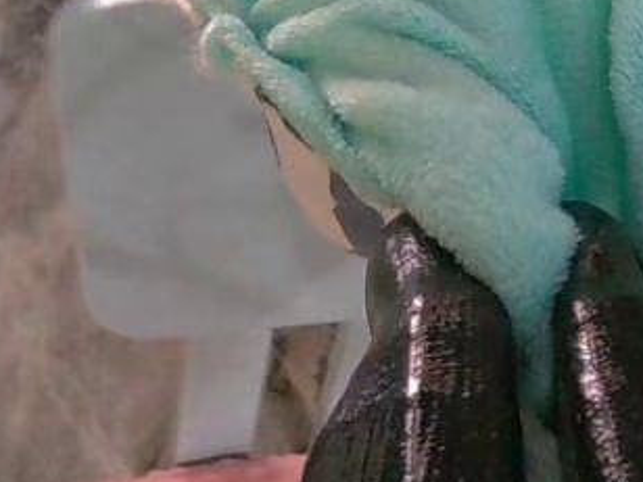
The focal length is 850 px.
Prompt: Is it point (460, 272) or point (115, 430) that's farther from the camera?
Response: Point (115, 430)

Prompt: Is it point (117, 426) or point (497, 380) that's farther from the camera?
Response: Point (117, 426)

Prompt: Is it point (566, 445) or point (610, 193) that's farther from the camera?
Response: Point (610, 193)

Prompt: Depth estimate for point (447, 134), please. Answer in centimetres.
Response: ~8.5 centimeters

Prompt: In three-dimensional space, how far apart are point (115, 430) and point (566, 445)? Answer in centimetres.
Response: ~92.9 centimeters

Prompt: How far from point (497, 380) is point (460, 272)? Answer in centimetres.
Response: ~1.4 centimeters

